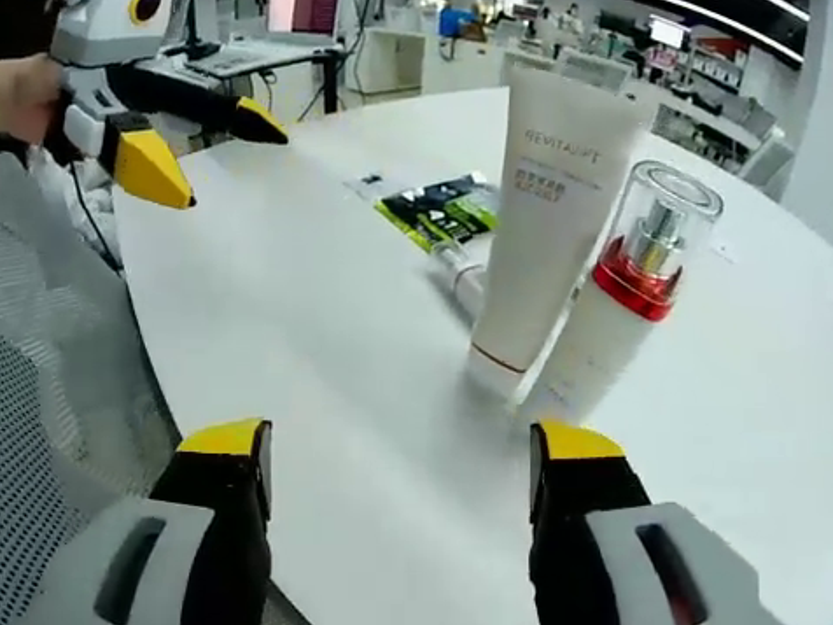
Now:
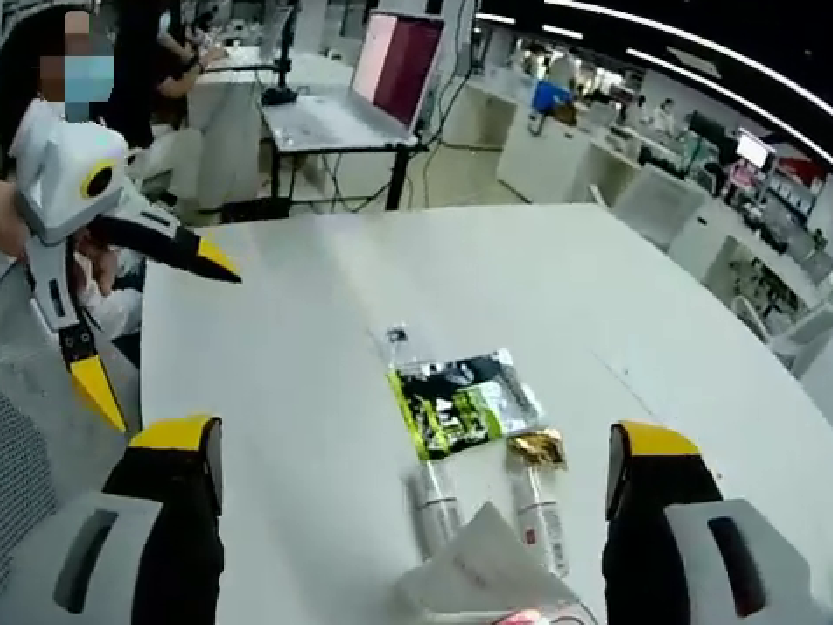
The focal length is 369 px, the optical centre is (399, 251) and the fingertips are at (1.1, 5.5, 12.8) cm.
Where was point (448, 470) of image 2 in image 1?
[464, 250]
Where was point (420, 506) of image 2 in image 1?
[449, 289]
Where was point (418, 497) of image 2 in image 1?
[444, 283]
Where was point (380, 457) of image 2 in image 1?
[392, 263]
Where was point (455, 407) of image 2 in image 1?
[449, 214]
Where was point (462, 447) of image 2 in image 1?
[468, 238]
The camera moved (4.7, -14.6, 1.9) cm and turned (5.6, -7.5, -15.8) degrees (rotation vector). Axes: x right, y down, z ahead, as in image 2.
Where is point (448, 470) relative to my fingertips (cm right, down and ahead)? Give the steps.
In image 1: (464, 250)
Lens distortion: too large to triangulate
Estimated depth ≈ 29.2 cm
Right of the camera ≈ 4.5 cm
Down from the camera ≈ 20.0 cm
Offset = (right, down, depth) − fingertips = (4.5, 20.0, 29.2) − (1.1, 5.5, 12.8) = (3.4, 14.5, 16.4) cm
Between the fingers? no
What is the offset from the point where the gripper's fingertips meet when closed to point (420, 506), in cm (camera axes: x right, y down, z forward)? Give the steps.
In image 1: (449, 289)
Lens distortion: too large to triangulate
Estimated depth ≈ 26.0 cm
Right of the camera ≈ 1.8 cm
Down from the camera ≈ 21.9 cm
Offset = (right, down, depth) − fingertips = (1.8, 21.9, 26.0) − (1.1, 5.5, 12.8) = (0.7, 16.4, 13.2) cm
Between the fingers? no
